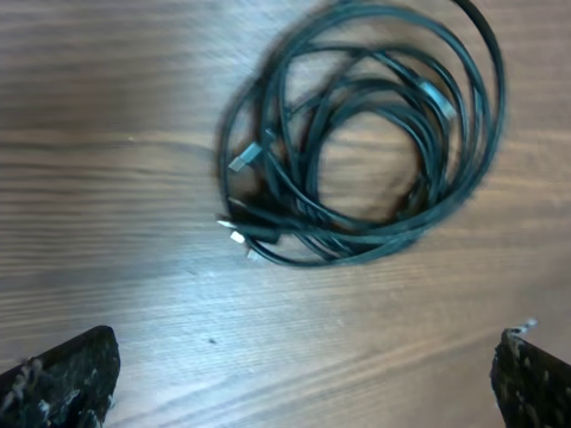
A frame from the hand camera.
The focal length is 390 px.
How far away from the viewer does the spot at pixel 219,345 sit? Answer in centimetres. 25.3 cm
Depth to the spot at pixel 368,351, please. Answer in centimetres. 28.8 cm
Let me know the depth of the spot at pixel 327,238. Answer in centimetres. 22.8 cm
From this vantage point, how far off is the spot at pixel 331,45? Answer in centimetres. 20.0 cm
